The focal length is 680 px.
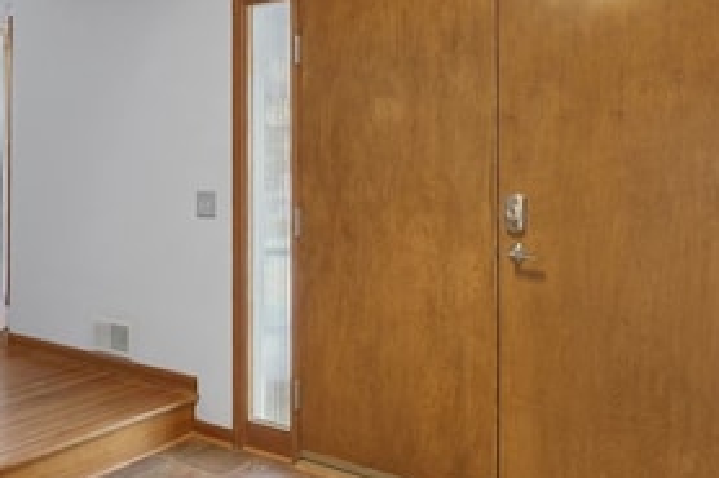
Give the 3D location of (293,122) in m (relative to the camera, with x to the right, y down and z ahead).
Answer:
(-0.28, -0.54, 3.12)

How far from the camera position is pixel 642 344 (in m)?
2.26

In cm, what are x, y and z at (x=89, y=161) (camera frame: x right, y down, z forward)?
(-151, -47, 405)

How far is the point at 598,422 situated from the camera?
2.40m

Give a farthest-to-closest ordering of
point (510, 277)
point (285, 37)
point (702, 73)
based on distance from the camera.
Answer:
point (285, 37), point (510, 277), point (702, 73)

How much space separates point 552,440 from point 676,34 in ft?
4.94

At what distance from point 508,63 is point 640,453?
1.45m

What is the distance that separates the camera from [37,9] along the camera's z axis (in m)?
4.31

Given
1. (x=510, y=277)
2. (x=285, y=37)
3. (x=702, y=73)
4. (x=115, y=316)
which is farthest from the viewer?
(x=115, y=316)

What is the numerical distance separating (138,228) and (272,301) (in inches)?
38.4

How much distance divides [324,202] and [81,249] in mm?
1807

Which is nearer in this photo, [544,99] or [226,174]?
[544,99]

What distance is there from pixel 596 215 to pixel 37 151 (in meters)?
3.48

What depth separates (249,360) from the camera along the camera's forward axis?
134 inches

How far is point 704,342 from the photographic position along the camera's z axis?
2.14 m

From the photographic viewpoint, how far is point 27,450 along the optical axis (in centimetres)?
306

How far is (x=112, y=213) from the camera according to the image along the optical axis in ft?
13.0

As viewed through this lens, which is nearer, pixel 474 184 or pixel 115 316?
pixel 474 184

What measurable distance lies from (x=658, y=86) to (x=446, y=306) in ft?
3.83

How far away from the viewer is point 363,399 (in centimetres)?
302

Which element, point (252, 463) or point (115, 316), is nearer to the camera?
point (252, 463)

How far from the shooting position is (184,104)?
3.52 m

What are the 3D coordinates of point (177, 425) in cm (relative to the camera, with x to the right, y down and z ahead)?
(-86, 89, 358)
